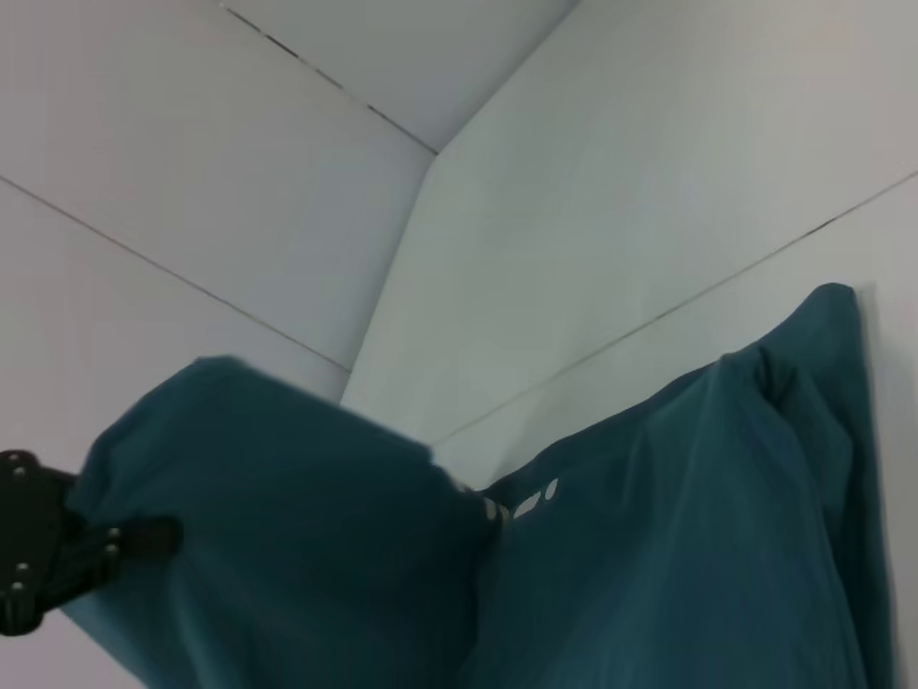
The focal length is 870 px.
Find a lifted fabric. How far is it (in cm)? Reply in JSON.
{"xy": [289, 546], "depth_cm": 45.3}
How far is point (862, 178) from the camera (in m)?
0.425
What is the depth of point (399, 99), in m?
1.210
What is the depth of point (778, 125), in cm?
51.8
